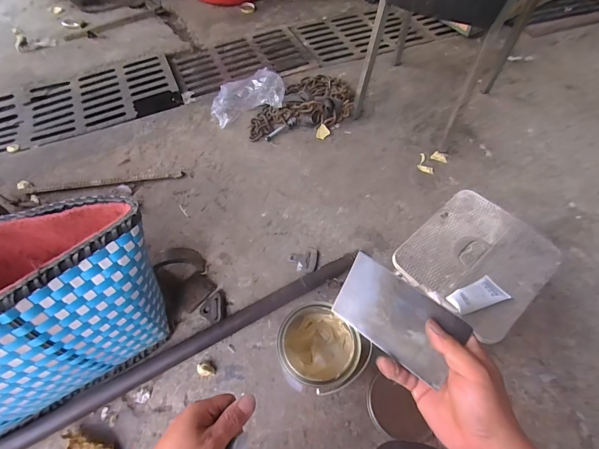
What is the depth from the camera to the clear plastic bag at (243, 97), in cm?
119.7
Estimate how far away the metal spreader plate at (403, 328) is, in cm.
33.4
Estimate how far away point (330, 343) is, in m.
0.587
